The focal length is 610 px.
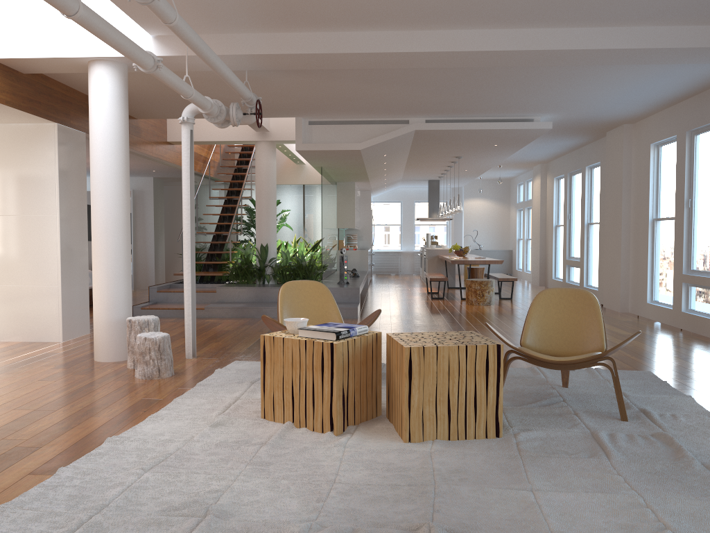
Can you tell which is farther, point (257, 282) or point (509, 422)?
point (257, 282)

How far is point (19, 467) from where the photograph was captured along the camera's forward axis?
9.65 ft

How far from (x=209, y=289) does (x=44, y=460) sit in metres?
6.24

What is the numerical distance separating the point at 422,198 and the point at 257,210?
9.29 meters

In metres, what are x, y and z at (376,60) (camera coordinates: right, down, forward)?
(0.18, -1.78, 5.31)

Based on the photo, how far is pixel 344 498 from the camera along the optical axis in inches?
101

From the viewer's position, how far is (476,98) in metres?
7.14

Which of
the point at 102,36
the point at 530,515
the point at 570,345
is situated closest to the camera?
the point at 530,515

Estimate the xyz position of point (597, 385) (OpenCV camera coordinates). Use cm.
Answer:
(178, 87, 452)

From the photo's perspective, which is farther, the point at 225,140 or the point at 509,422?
the point at 225,140

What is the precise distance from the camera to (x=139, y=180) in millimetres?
12852

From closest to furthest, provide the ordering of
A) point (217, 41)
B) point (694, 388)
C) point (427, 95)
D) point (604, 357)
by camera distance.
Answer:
point (604, 357)
point (694, 388)
point (217, 41)
point (427, 95)

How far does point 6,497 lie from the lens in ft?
8.54

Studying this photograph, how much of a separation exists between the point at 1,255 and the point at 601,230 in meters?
8.56

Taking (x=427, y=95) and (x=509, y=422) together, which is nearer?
(x=509, y=422)

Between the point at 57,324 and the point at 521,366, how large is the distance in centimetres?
470

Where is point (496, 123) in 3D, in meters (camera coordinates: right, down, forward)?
(1.88, -1.89, 8.15)

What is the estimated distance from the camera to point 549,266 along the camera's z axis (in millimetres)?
13259

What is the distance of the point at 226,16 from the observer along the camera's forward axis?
4743 mm

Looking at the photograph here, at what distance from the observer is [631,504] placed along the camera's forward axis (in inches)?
98.9

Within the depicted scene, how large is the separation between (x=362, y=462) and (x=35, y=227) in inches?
196

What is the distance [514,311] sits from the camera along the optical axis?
355 inches

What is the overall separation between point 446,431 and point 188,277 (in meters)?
3.08
